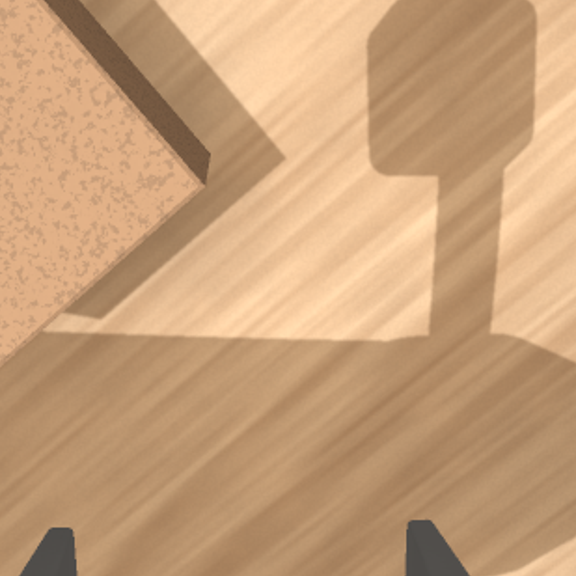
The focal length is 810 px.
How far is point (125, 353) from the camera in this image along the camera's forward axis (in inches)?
8.49

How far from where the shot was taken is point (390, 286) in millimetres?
218

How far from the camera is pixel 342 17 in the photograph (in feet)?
0.661

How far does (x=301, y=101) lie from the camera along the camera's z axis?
0.205 meters

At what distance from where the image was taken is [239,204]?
0.687 ft

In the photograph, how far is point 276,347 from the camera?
0.219 meters
